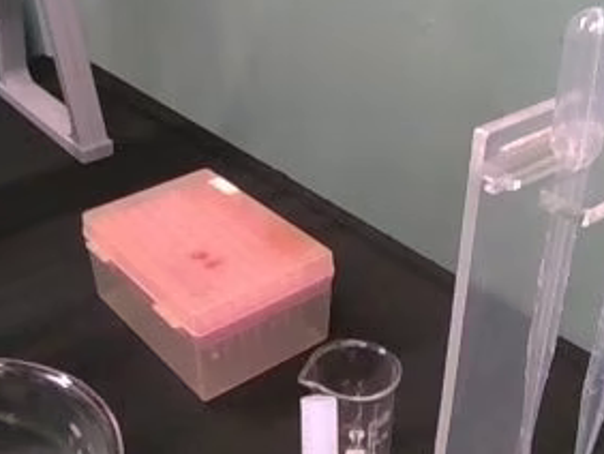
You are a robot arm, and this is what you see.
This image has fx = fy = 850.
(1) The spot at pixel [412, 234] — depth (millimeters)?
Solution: ~952 millimeters
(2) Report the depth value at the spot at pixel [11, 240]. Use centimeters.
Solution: ~52.7 centimeters
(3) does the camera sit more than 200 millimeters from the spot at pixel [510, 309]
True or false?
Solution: true
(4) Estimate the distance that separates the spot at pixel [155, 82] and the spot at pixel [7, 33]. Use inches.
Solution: ~25.2 inches
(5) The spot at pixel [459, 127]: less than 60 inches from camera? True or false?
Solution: true
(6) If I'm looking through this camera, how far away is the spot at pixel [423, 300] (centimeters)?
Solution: ~47.4 centimeters
